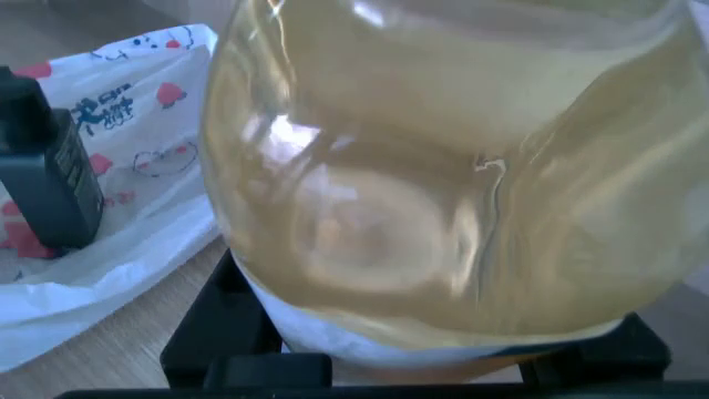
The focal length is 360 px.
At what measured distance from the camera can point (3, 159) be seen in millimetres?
240

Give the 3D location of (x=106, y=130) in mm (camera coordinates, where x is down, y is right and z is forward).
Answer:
(-67, -249, 358)

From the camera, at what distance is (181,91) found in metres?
0.392

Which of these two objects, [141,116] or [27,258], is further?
[141,116]

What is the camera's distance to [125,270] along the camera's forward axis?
0.242m

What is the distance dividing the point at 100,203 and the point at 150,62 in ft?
0.476

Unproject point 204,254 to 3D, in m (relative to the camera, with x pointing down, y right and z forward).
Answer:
(0.052, -0.138, 0.327)

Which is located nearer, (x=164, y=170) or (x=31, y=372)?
(x=31, y=372)

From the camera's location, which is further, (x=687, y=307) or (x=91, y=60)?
(x=687, y=307)

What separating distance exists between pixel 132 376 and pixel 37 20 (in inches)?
26.24

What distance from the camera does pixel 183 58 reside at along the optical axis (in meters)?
0.379

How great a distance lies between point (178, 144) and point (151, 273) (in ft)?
0.652

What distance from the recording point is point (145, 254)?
0.255m

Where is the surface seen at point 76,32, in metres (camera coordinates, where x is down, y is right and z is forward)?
(-0.275, -0.467, 0.599)

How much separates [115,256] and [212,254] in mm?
75

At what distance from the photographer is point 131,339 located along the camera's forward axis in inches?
10.26

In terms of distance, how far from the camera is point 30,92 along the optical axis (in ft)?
0.773

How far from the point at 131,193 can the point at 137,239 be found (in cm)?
6.7

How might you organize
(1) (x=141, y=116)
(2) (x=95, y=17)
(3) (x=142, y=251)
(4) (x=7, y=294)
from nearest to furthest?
(4) (x=7, y=294)
(3) (x=142, y=251)
(1) (x=141, y=116)
(2) (x=95, y=17)

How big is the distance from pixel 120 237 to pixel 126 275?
9.0 cm

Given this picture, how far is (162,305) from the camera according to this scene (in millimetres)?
284

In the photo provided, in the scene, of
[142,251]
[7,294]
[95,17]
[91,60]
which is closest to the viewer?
[7,294]

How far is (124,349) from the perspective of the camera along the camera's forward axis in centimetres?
25.5
